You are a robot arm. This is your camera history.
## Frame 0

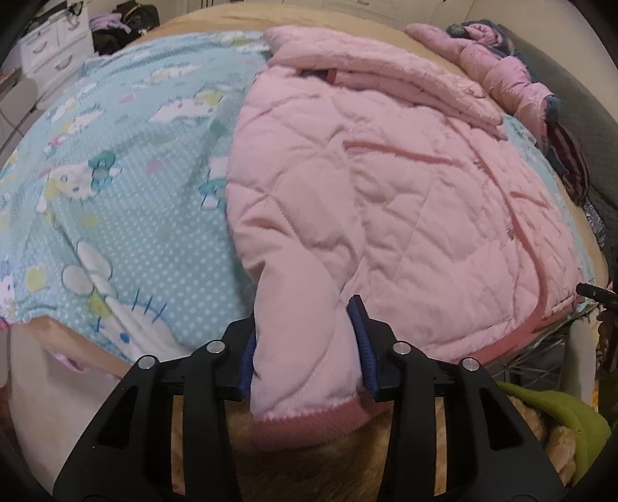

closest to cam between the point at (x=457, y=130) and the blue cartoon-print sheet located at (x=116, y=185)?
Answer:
the blue cartoon-print sheet located at (x=116, y=185)
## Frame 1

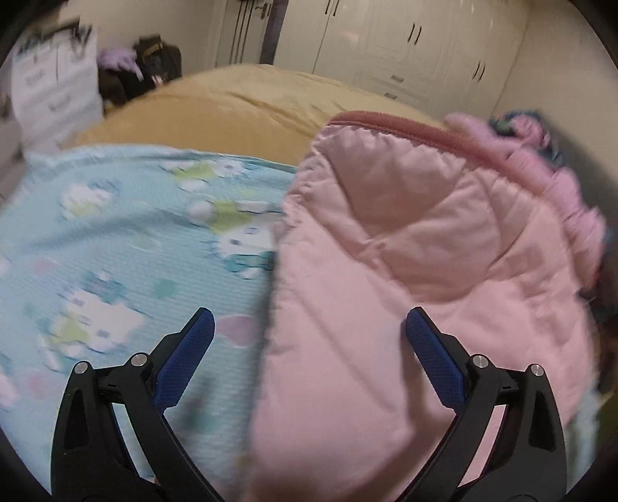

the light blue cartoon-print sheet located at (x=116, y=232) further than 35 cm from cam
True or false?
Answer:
false
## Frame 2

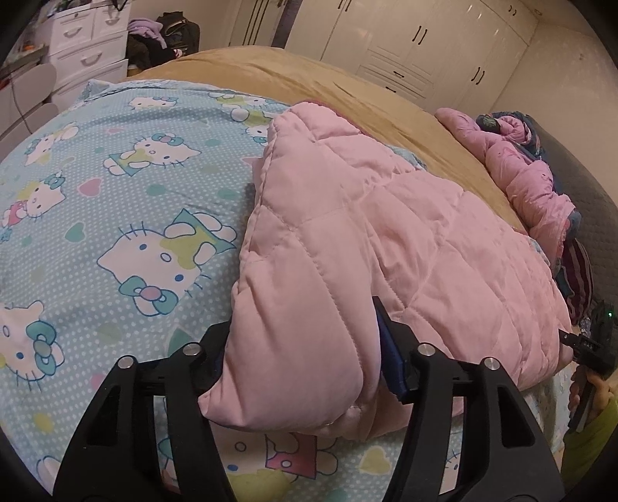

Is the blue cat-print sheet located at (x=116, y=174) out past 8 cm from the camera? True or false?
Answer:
true
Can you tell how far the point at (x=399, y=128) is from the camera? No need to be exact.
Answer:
64 cm
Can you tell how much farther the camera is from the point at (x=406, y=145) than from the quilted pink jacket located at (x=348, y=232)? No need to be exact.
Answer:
44 cm
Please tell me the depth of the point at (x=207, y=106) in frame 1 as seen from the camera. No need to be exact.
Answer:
44 cm
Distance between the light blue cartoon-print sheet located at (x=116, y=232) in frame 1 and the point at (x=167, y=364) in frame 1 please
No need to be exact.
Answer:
20 cm
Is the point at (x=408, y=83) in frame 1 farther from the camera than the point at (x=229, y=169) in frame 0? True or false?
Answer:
true
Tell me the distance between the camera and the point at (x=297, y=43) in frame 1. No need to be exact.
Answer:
161 cm
